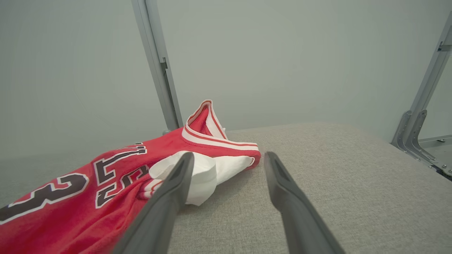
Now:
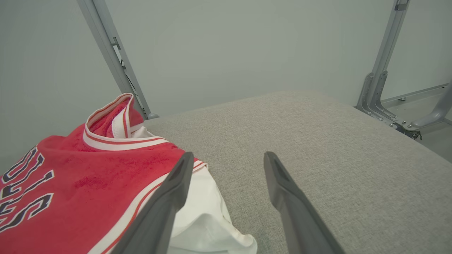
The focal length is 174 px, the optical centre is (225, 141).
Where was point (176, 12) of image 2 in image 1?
[221, 40]
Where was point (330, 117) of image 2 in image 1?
[374, 156]
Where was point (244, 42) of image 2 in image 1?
[281, 71]
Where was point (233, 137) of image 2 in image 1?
hidden
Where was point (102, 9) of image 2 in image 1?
[157, 33]
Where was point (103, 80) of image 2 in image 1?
[147, 94]
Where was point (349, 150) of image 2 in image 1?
[398, 195]
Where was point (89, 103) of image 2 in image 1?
[130, 113]
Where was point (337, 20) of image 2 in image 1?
[377, 56]
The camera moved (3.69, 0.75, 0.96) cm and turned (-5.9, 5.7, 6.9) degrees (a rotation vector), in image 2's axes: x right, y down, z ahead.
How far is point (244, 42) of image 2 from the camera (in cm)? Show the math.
Same point in image 1: (281, 71)
Lens distortion: small
With the camera's turn undone = (281, 71) rotated by (5.9, -5.7, -6.9) degrees = (255, 46)
Disparity in x = 255 - 244 = 11 px
Pixels from centre = 255 - 225 = 30 px
Depth = (focal length * move right - pixels from centre * move ahead) / disparity = (174 * 3.69 - 30 * 0.96) / 11 = (642.06 - 28.8) / 11 = 613.26 / 11 = 55.8 cm
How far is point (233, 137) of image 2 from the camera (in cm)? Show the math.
Same point in image 1: hidden, so can't triangulate
Depth by eye ~ 26.1 cm
